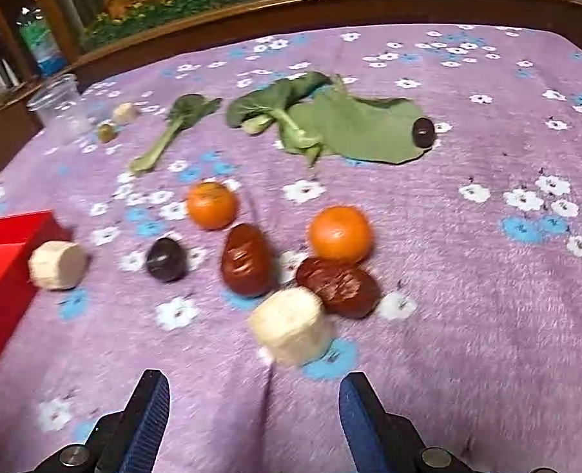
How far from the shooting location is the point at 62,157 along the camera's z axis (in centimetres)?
45.1

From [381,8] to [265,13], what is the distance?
0.36 m

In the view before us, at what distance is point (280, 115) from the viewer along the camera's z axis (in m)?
0.35

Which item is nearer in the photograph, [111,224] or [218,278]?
[218,278]

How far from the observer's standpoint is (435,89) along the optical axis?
14.47 inches

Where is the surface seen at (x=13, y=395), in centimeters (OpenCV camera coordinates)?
(-17.4, 9.7, 18.9)

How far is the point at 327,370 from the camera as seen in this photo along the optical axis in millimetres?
174

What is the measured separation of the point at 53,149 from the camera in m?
0.49

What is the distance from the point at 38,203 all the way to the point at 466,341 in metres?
0.42

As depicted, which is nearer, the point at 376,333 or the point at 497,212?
the point at 376,333

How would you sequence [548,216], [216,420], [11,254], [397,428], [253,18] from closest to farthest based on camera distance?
1. [397,428]
2. [216,420]
3. [548,216]
4. [11,254]
5. [253,18]

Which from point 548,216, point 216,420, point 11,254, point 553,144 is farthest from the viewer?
point 11,254

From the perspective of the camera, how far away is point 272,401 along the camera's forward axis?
0.17m

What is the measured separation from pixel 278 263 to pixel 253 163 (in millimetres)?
117

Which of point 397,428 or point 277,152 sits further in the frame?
point 277,152

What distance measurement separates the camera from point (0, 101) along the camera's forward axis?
1.24 m

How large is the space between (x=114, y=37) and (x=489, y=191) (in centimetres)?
145.5

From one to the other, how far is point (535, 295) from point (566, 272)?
2.9cm

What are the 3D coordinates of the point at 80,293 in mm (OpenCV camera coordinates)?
(-147, 38, 247)

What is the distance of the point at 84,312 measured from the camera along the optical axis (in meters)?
0.23

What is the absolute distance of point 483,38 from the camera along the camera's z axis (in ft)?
1.54

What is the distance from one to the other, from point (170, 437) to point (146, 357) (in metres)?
0.05

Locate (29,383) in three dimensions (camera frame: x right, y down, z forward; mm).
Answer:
(-162, 89, 194)
